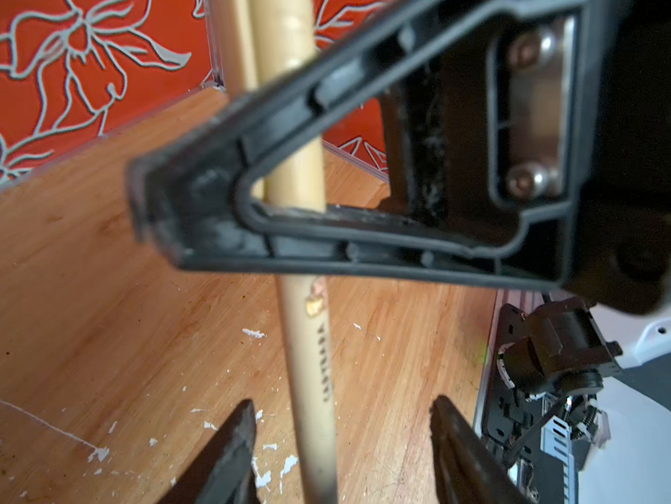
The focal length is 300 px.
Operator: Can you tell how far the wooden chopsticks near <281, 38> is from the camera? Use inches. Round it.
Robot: approximately 2 in
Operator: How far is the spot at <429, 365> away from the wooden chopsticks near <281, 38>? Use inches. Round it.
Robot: approximately 17 in
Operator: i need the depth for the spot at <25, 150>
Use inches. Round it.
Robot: approximately 18 in
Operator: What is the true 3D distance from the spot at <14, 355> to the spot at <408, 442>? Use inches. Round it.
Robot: approximately 18 in
